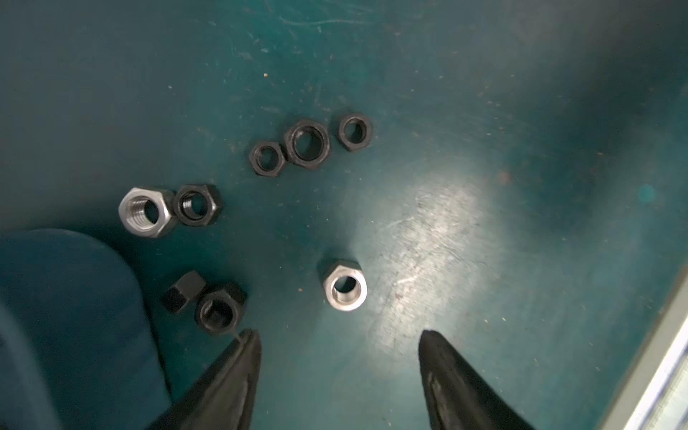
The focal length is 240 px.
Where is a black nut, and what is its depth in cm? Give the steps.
Location: (190, 217)
Endpoints: (198, 184), (198, 225)
Apparent span = 225 - 184 = 41 px
Real span: about 2.0 cm
Distance from the camera = focal length * real span / apparent span = 240 * 2.0 / 41 = 11.7 cm
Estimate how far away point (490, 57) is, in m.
0.134
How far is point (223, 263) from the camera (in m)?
0.139
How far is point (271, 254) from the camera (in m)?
0.140
